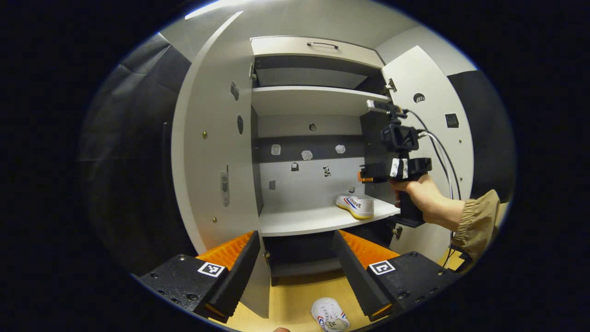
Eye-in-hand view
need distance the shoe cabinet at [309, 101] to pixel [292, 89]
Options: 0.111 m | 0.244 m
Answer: 0.111 m
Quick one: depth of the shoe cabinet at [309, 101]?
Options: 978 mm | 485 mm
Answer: 485 mm
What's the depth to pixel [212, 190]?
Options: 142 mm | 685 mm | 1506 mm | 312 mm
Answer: 142 mm
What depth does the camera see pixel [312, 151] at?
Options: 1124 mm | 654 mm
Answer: 654 mm
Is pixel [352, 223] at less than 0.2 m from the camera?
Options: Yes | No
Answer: No
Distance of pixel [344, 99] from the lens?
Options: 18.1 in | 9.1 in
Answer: 18.1 in
